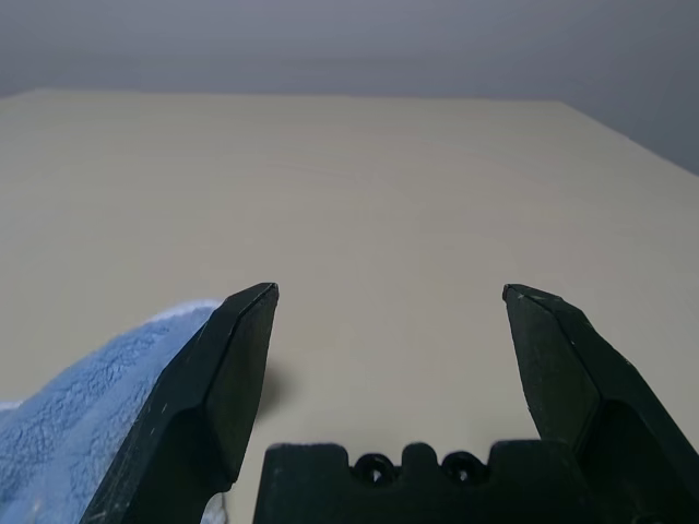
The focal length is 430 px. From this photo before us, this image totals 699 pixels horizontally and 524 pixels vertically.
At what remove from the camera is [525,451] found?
65mm

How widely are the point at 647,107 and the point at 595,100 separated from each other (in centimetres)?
9.3

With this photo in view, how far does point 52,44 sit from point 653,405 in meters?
0.938

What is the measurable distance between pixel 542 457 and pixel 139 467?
61 millimetres

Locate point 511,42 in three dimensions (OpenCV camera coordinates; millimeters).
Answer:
(275, -362, 696)

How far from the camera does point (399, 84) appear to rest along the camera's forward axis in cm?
74.1

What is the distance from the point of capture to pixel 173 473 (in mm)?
72

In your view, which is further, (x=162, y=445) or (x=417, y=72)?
(x=417, y=72)

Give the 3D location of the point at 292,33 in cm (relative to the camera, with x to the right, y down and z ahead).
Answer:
(-8.4, -37.6, 69.7)

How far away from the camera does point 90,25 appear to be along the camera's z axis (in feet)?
2.300

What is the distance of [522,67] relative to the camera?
2.356 feet

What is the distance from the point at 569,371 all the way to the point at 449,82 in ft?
2.435

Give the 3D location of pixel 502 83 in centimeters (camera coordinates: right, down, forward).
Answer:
(27.5, -31.0, 73.5)

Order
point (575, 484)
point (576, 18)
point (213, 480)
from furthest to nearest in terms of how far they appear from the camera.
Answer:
point (576, 18) > point (213, 480) > point (575, 484)

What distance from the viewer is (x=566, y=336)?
90 millimetres

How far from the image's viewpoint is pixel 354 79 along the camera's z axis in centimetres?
73.8

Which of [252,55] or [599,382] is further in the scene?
[252,55]

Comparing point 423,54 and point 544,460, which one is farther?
point 423,54

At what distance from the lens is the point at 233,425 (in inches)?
3.50

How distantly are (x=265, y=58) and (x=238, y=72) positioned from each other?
2.18 inches

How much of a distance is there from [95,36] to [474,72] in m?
0.641

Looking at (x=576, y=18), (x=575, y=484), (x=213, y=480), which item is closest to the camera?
(x=575, y=484)

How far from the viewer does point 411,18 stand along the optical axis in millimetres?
678
